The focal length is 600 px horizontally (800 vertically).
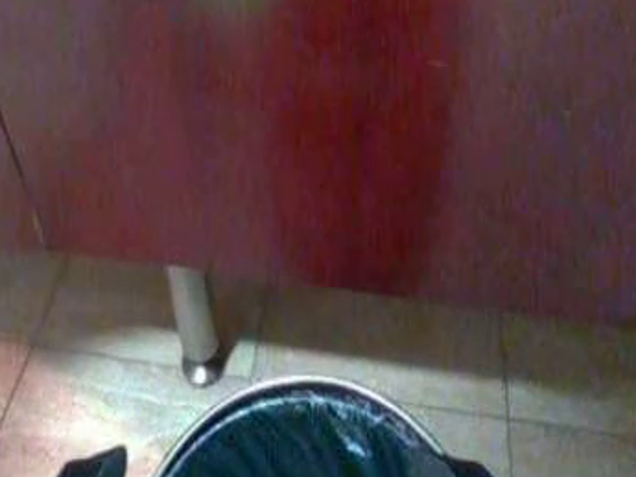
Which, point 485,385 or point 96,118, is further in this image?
point 485,385

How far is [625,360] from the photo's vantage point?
782 millimetres

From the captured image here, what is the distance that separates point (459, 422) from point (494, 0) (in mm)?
433

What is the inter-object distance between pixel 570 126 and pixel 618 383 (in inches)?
16.24

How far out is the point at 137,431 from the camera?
71.5 cm

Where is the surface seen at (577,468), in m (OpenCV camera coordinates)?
(0.286, 0.194, 0.702)

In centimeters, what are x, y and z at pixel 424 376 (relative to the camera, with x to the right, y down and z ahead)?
(12.9, 12.9, 76.3)

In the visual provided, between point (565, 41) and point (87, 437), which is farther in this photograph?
point (87, 437)

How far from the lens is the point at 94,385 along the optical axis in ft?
2.453

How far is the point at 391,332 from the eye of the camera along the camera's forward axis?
2.618ft

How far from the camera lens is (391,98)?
0.446 m

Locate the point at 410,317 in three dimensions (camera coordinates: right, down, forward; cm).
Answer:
(11.8, 7.9, 81.0)

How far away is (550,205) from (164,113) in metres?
0.303

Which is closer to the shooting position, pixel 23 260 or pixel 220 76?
pixel 220 76

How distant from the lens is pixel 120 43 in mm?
444

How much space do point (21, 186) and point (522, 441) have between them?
1.916 ft

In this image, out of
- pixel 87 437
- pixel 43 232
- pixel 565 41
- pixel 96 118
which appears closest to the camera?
pixel 565 41

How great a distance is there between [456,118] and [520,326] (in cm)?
41.6

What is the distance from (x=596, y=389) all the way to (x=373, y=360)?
26.2cm

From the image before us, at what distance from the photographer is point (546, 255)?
1.672 ft

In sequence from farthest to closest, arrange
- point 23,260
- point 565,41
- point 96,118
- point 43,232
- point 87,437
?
point 23,260 > point 87,437 > point 43,232 > point 96,118 > point 565,41

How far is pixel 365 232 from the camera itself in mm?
517

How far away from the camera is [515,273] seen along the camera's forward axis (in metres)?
0.525
